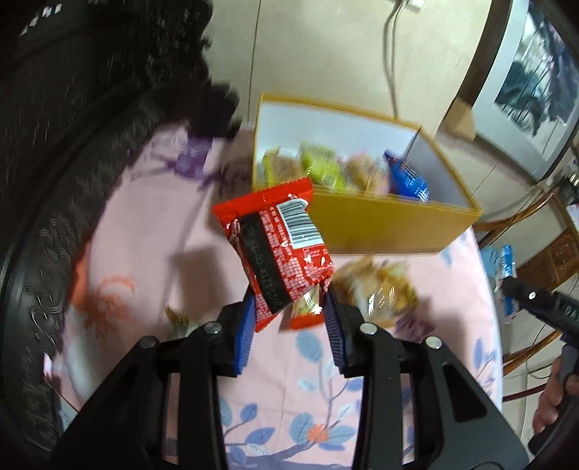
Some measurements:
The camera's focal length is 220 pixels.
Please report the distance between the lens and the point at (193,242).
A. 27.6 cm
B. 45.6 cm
A. 27.6 cm
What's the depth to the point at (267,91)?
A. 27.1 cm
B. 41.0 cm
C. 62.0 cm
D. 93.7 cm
B. 41.0 cm
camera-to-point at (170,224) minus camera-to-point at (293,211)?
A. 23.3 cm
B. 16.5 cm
B. 16.5 cm
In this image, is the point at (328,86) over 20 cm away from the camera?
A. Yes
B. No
A. Yes
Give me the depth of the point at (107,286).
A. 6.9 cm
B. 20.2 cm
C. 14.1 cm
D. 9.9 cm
B. 20.2 cm
